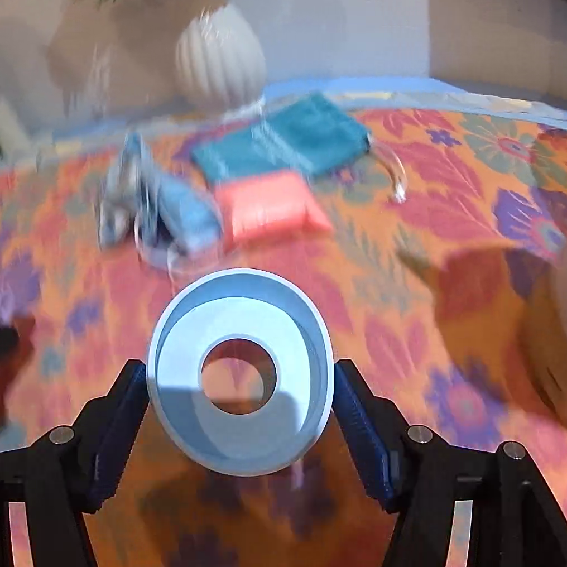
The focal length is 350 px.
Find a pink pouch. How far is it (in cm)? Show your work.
Location: (269, 211)
Edge pixels: (222, 214), (315, 199)
Apparent size = √((315 - 222)² + (214 - 199)²) = 94 px
Physical size ≈ 5.4 cm
Distance = focal length × physical size / apparent size = 350 × 5.4 / 94 = 20.1 cm
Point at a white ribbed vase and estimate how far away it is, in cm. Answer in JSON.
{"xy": [220, 54], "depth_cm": 26.8}
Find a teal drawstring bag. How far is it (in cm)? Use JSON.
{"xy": [282, 140], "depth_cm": 25.9}
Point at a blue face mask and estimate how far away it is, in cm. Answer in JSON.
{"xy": [182, 211], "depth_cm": 19.8}
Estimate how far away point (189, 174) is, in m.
0.271
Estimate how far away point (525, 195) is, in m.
0.173
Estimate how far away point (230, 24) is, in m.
0.257
